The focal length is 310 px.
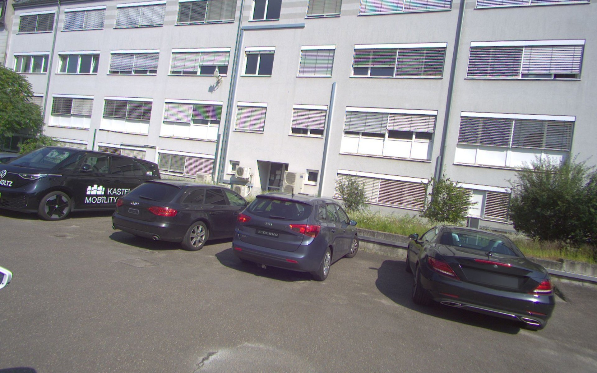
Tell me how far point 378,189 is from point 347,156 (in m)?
2.20

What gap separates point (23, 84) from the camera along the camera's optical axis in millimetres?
20848

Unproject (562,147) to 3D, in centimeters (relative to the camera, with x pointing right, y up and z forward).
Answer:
(1078, 186, 1257)

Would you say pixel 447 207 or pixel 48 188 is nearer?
pixel 48 188

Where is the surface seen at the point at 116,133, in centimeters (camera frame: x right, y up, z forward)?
(-1219, 391, 2039)

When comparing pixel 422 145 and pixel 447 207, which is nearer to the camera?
pixel 447 207

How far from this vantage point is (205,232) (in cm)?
680

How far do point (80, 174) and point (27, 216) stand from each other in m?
1.56

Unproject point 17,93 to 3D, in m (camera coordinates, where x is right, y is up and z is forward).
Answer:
(-19.10, 6.64, 20.79)

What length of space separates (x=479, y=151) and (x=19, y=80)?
92.9ft

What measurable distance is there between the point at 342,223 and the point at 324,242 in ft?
5.02

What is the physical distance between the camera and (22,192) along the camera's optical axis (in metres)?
7.20

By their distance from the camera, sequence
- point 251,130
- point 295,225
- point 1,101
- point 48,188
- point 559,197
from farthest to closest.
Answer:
point 1,101
point 251,130
point 559,197
point 48,188
point 295,225

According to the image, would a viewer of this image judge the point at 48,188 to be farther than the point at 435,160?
No

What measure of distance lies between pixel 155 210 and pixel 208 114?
47.6ft

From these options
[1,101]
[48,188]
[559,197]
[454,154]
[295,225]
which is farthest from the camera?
[1,101]

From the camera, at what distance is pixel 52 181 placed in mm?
7546

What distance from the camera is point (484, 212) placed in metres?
13.4

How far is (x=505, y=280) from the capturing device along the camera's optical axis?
13.9ft

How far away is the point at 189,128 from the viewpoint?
18729mm

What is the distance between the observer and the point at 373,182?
1494cm

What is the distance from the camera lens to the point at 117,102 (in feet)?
67.6

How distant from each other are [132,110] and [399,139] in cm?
1985
